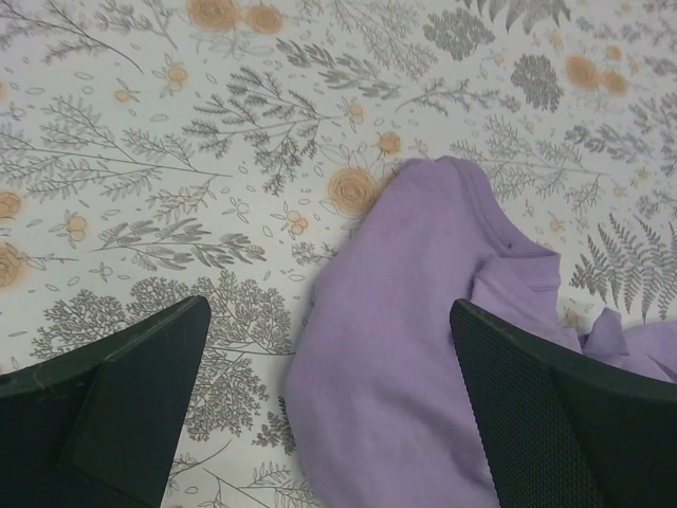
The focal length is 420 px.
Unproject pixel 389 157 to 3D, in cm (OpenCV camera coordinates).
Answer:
(4.8, -8.1, 33.5)

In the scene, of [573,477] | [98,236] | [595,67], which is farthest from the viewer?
[595,67]

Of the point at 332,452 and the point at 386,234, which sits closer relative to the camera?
the point at 332,452

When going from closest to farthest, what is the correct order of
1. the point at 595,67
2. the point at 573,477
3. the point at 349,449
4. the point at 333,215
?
the point at 573,477, the point at 349,449, the point at 333,215, the point at 595,67

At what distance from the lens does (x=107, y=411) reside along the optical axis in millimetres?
84

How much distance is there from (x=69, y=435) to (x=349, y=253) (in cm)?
21.4

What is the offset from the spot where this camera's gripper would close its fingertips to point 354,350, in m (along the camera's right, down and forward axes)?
(0.016, 0.039, 0.103)

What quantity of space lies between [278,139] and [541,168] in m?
0.238

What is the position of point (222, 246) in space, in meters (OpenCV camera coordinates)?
(-0.074, -0.008, 0.286)

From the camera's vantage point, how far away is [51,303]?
0.825ft

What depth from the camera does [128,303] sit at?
0.862 ft

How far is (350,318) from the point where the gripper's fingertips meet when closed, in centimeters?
11.3

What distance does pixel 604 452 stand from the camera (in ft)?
0.212

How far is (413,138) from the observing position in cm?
34.5

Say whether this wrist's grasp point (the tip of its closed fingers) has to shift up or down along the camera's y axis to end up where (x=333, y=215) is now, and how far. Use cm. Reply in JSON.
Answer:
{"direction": "up", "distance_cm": 5.0}

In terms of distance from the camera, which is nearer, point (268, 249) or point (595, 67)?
point (268, 249)

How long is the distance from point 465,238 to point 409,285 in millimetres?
58

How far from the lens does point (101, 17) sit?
0.984 ft

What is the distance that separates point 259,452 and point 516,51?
41.7 centimetres

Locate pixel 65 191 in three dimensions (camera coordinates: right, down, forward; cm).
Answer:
(-17.3, -4.4, 26.8)

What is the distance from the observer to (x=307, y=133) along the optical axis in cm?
32.1

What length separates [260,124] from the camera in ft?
1.026

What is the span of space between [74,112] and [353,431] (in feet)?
0.911

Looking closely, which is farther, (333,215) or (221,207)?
(333,215)

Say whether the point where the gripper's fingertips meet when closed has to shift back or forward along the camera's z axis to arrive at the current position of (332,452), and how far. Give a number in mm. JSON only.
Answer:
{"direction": "forward", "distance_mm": 93}

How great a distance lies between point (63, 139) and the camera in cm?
27.5

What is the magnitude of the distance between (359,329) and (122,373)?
180 millimetres
